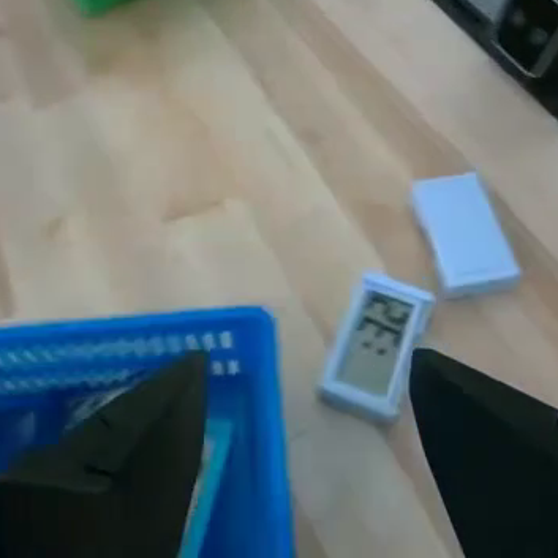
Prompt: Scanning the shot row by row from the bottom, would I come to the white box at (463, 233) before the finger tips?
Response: no

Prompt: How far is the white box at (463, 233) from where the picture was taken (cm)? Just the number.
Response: 24.6

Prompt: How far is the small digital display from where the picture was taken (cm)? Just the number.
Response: 22.8

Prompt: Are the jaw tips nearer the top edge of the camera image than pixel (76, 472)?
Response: yes

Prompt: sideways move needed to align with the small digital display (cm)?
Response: 3.8 right

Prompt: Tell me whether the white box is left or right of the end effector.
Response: right

